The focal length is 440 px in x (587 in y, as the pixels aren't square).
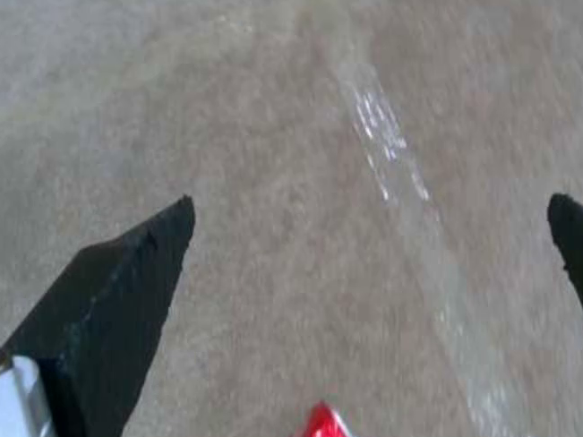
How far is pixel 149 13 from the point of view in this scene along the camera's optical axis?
493 mm

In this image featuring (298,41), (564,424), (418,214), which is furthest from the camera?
(298,41)

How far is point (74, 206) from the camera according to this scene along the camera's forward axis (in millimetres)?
414

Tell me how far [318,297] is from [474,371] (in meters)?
0.126

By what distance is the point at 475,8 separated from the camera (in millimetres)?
438

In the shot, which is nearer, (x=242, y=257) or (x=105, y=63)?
(x=242, y=257)

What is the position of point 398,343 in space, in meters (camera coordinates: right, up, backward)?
(0.082, -0.072, -0.328)

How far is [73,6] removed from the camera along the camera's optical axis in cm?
51.1

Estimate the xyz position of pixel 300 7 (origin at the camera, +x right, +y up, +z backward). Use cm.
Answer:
(1.1, 17.0, -46.9)

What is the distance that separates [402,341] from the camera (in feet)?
1.077

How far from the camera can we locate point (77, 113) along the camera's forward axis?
454 millimetres

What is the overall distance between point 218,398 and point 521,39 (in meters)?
0.379

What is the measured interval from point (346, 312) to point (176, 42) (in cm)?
28.4

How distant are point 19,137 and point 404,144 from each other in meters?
0.370

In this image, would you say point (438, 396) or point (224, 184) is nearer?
point (438, 396)

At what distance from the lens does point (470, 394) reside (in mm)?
307

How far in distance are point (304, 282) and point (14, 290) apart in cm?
24.4

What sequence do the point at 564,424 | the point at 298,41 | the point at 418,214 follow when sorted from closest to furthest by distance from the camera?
the point at 564,424 → the point at 418,214 → the point at 298,41

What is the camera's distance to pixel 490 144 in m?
0.378

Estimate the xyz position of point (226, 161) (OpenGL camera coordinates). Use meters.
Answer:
(-0.058, 0.039, -0.410)

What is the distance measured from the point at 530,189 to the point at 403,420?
18.6 cm

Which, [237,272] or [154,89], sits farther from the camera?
[154,89]

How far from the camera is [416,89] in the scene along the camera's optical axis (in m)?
0.411
